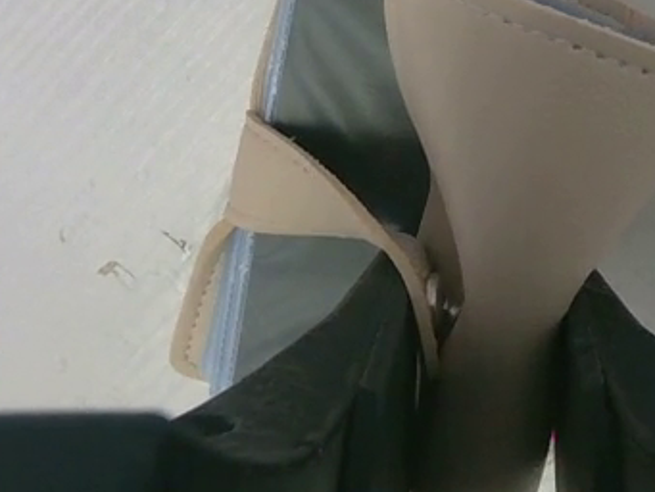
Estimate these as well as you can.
Query: depth of the tan card holder at (540, 127)
[inches]
Result: 4.4 inches
Query: How far from pixel (485, 93) is the tan card holder at (540, 127), in inches?
Result: 0.4 inches
Query: How far is pixel (177, 366) from where the picture was taken, in inches?
Result: 7.1 inches
Query: distance pixel (177, 366) and pixel (448, 389)
[inches]
Result: 2.8 inches
